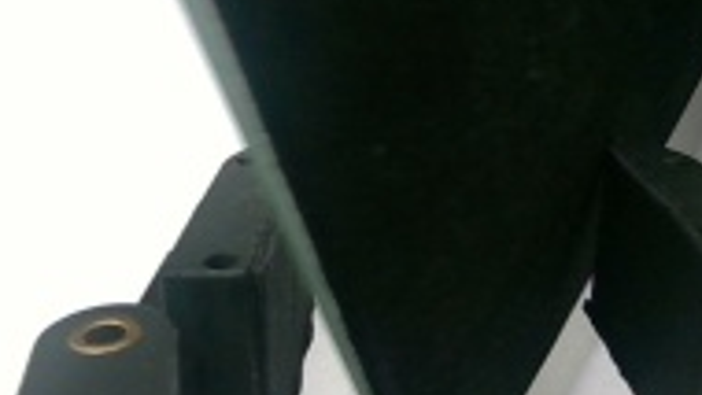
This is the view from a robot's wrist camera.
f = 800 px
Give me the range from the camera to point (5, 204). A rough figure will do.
Looks like 179 mm.
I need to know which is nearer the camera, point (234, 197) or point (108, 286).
Going with point (234, 197).
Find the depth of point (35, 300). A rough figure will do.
163 mm.
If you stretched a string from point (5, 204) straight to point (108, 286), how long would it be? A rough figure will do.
~35 mm
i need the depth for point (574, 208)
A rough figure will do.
Roughly 97 mm from the viewpoint.
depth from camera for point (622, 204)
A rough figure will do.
It's roughly 97 mm from the lens.
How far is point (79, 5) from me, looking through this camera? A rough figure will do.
It's 218 mm away.
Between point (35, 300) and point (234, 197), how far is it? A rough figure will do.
I'd say 85 mm.
